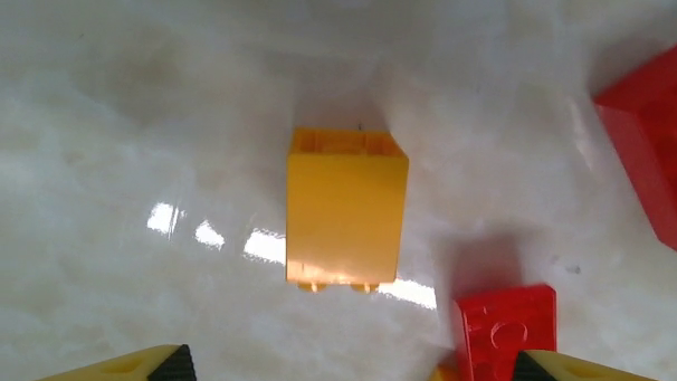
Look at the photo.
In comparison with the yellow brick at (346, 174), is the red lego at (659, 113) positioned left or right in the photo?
right
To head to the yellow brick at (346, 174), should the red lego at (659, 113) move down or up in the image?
down
